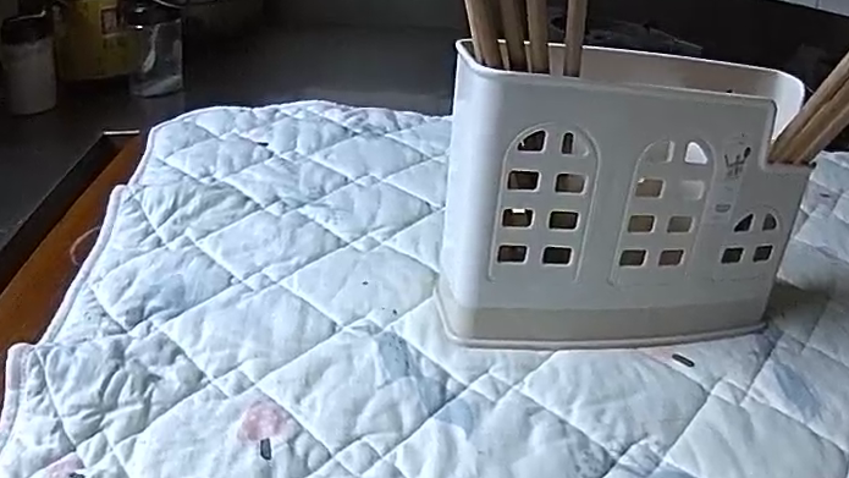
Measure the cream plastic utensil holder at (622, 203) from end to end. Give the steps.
Actual size ≈ 15.6 cm
Opposite edges: (614, 343), (639, 53)
Size in pixels = √((639 − 614)² + (343 − 53)²) = 291 px
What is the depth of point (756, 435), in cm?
34.7
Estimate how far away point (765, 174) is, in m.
0.363
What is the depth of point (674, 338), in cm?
40.9
